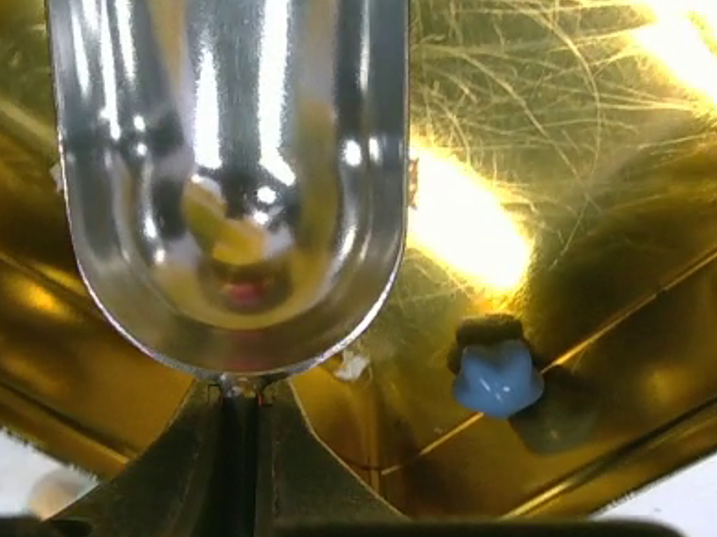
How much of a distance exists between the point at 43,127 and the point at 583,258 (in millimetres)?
134

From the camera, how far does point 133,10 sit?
10.8 cm

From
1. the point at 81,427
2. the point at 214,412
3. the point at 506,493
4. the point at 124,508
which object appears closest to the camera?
the point at 124,508

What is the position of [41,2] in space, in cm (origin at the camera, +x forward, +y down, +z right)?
(14.4, -5.5, -6.5)

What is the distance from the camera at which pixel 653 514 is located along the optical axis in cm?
25.3

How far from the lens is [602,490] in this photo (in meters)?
0.166

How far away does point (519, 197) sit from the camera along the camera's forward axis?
6.98 inches

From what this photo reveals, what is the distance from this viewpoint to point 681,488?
9.65 inches

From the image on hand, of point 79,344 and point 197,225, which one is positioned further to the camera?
point 79,344

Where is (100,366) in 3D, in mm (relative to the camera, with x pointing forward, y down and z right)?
(163, 23, -60)

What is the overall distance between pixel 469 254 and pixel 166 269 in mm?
90

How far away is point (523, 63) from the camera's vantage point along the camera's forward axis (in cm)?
16.0

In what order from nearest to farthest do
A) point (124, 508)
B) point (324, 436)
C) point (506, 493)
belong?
point (124, 508) < point (506, 493) < point (324, 436)

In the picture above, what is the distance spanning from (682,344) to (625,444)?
27 millimetres

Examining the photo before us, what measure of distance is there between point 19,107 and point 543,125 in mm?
118

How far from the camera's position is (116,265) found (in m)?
0.116

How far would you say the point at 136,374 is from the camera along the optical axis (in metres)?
0.169

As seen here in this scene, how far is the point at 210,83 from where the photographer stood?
0.112 meters

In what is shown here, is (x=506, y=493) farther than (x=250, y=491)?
Yes

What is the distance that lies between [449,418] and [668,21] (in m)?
0.117

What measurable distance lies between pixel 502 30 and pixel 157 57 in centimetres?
7.7

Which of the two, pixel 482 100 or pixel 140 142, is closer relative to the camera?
pixel 140 142

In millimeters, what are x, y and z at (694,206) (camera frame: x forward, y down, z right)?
(179, -14, 78)
